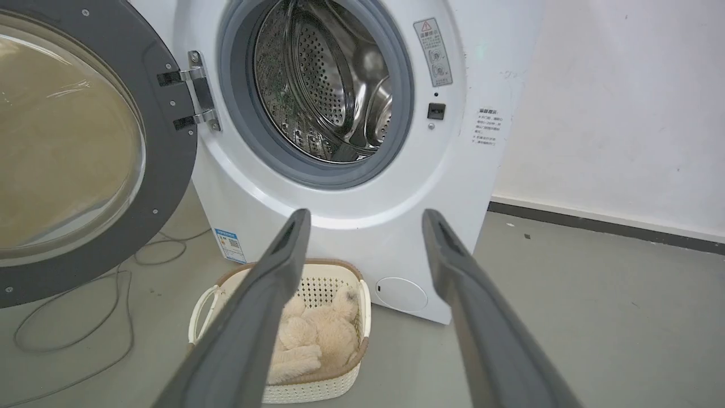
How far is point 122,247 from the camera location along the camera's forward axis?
463mm

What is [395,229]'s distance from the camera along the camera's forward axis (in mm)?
512

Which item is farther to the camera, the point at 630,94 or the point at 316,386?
the point at 630,94

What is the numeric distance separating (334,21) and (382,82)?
205 millimetres

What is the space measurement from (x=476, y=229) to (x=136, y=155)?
0.538 m

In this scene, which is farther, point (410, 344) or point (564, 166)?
point (564, 166)

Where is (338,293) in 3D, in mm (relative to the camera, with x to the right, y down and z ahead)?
(-50, 196, 598)

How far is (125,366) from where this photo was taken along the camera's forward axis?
1.854 ft

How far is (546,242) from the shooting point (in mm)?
875

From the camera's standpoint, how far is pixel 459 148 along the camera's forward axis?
1.279 feet

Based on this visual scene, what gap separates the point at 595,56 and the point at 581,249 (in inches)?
21.77

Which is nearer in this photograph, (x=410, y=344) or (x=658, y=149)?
(x=410, y=344)

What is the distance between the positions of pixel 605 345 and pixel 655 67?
0.685m

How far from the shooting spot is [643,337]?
0.610 m

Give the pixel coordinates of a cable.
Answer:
(68, 335)

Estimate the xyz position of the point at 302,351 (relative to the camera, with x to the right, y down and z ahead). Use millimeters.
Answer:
(-96, 241, 444)

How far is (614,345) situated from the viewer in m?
0.598

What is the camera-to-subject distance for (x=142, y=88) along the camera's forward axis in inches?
16.23
